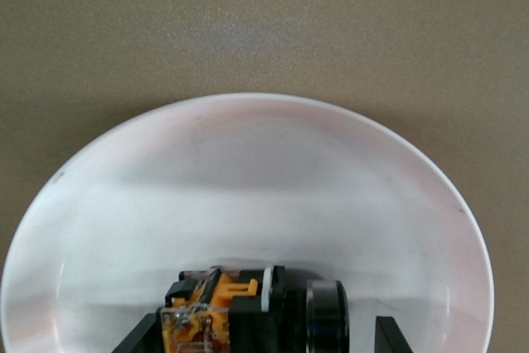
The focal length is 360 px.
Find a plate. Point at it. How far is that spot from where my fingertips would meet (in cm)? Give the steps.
Where the fingertips would meet: pixel (273, 325), depth ≈ 16.4 cm
Plate: pixel (236, 180), depth ≈ 13.5 cm
Ahead = object depth - fingertip depth = 13.5 - 16.4 = -2.9 cm
Right of the fingertips ≈ -1.2 cm
Down from the fingertips ≈ -6.5 cm
Distance = sqrt(ahead^2 + right^2 + down^2) = sqrt((-2.9)^2 + (-1.2)^2 + (-6.5)^2) = 7.2 cm
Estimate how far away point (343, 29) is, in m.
0.125
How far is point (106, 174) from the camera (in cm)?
12.4
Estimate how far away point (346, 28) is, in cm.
12.5
